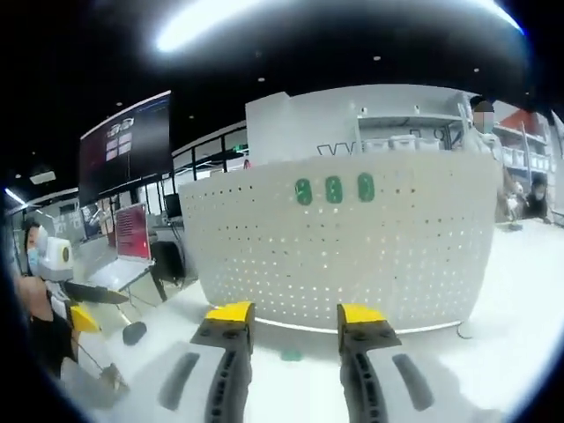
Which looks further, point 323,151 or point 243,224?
point 323,151

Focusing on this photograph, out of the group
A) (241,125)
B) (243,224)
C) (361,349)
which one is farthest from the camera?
(241,125)

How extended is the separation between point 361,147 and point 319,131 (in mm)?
957

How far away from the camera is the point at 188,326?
39.1 centimetres

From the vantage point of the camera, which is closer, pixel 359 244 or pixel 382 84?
pixel 359 244

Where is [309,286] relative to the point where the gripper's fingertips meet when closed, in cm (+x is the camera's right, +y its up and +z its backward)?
(2.2, -8.3, -22.3)

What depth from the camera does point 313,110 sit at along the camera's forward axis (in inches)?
101.27

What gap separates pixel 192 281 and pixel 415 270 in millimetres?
2802

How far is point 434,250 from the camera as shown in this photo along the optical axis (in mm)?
252

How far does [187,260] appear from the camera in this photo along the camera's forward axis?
238.1 cm

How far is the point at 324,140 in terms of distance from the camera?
2.628 metres

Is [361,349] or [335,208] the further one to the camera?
[335,208]

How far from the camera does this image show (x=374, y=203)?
0.276 m

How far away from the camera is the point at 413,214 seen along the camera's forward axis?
0.256m

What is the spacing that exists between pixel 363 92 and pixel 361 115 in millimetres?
880

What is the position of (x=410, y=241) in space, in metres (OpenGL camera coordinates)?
(0.196, -0.041, -0.266)

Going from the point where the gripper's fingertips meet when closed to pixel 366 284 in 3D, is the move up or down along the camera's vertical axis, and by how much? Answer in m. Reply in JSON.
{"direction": "down", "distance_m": 0.069}

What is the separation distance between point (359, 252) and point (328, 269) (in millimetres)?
67

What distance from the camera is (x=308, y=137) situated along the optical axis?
8.811 feet

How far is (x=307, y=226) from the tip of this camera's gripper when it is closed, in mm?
200

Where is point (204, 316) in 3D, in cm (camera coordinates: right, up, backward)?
(-25.8, -29.1, -44.1)

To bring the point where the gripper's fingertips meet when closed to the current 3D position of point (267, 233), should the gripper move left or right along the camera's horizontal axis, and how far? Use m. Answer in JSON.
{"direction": "left", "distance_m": 0.060}

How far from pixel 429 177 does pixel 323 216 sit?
192 mm

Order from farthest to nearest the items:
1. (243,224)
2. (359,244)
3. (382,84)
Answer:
(382,84), (243,224), (359,244)

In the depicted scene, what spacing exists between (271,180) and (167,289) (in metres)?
2.608

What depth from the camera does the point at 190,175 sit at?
4509 millimetres

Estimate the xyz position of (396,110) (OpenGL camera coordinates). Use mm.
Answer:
(1537, 1584, -2142)
